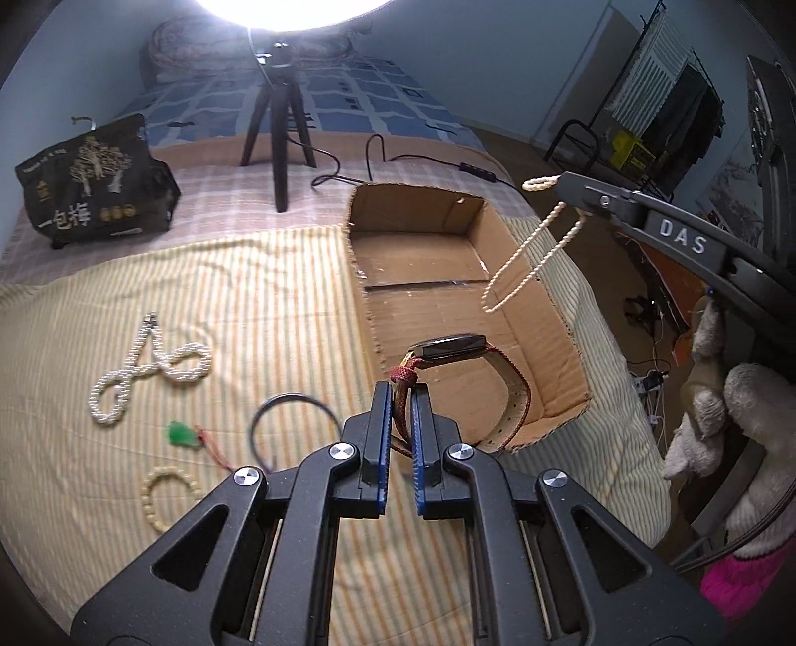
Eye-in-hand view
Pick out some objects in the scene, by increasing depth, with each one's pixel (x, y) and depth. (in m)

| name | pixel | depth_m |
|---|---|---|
| green pendant | [179, 434] | 0.177 |
| dark bangle bracelet | [274, 401] | 0.216 |
| black tripod | [280, 88] | 0.252 |
| cardboard box | [424, 259] | 0.329 |

